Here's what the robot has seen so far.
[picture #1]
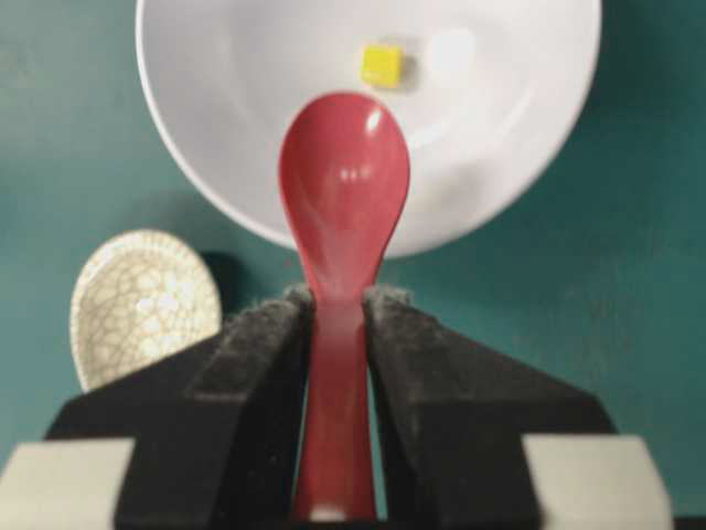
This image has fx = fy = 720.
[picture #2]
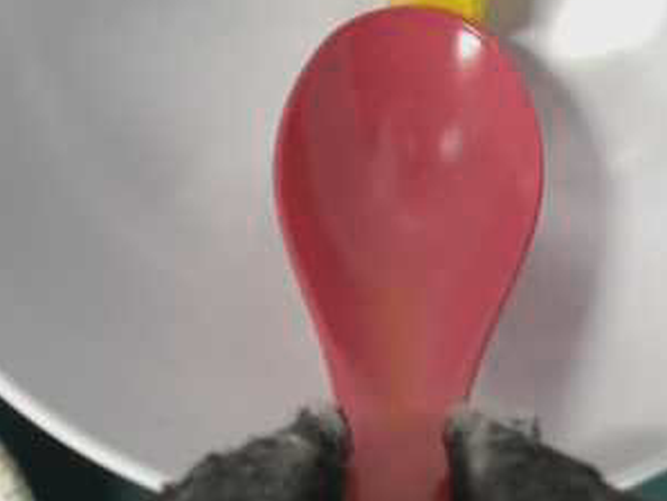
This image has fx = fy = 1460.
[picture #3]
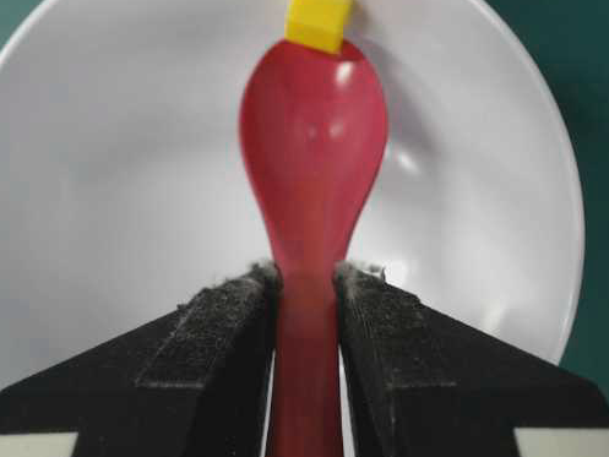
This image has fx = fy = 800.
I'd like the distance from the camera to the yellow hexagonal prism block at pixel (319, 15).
Depth: 0.190 meters.
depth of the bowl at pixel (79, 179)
Depth: 0.217 meters.
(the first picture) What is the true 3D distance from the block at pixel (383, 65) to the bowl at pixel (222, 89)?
The distance is about 0.061 meters.
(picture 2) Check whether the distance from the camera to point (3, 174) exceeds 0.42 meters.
No
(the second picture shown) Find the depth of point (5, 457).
That's 0.237 meters.
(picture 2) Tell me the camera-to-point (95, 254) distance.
Around 0.210 meters.
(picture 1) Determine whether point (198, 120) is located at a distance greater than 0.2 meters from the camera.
Yes
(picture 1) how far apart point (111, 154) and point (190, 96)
About 0.078 meters.
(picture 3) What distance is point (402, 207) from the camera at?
It's 0.231 meters away.
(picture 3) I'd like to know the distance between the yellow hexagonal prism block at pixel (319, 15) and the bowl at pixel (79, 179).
About 0.079 meters apart.
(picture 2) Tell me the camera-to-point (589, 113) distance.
Somewhere near 0.221 meters.
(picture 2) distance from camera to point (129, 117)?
Roughly 0.223 meters.
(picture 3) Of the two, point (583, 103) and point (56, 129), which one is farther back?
Farther: point (583, 103)
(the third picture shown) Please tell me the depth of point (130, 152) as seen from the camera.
Roughly 0.227 meters from the viewpoint.
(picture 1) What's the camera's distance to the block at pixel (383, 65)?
It's roughly 0.271 meters from the lens.
